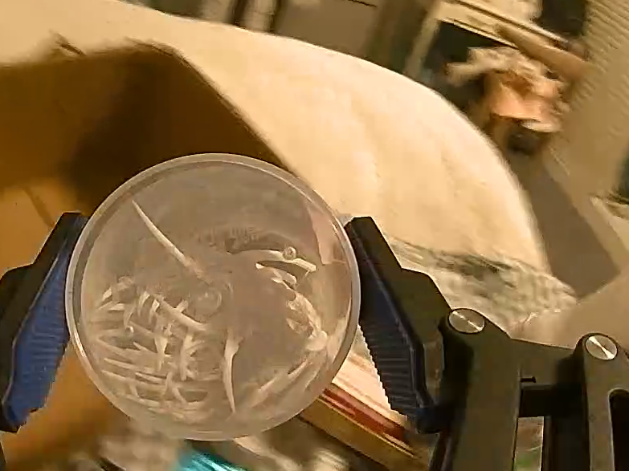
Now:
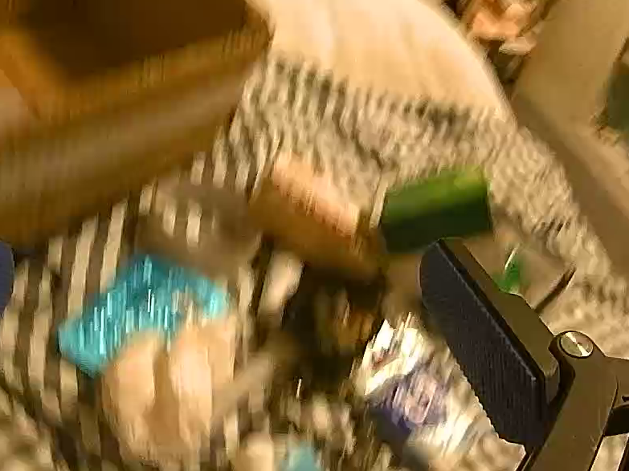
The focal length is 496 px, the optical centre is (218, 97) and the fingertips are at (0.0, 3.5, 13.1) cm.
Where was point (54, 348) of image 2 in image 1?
out of view
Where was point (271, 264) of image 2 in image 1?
[315, 455]
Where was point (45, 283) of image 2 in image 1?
out of view
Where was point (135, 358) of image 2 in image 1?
out of view
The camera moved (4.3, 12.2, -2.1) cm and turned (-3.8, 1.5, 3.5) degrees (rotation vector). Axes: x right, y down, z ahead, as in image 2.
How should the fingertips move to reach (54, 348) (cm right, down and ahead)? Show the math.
In image 1: out of view, so can't triangulate
Estimated depth: about 24.8 cm
Right of the camera: about -9.4 cm
Down from the camera: about 14.5 cm
Offset = (right, down, depth) - fingertips = (-9.4, 14.5, 24.8) - (0.0, 3.5, 13.1) = (-9.4, 11.0, 11.7) cm
If I closed now, would that point be between the fingertips? no
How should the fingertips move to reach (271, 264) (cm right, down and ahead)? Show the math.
In image 1: (315, 455)
Lens distortion: too large to triangulate
Estimated depth: about 33.2 cm
Right of the camera: about 3.8 cm
Down from the camera: about 11.7 cm
Offset = (right, down, depth) - fingertips = (3.8, 11.7, 33.2) - (0.0, 3.5, 13.1) = (3.8, 8.2, 20.1) cm
If I closed now, would that point be between the fingertips? no
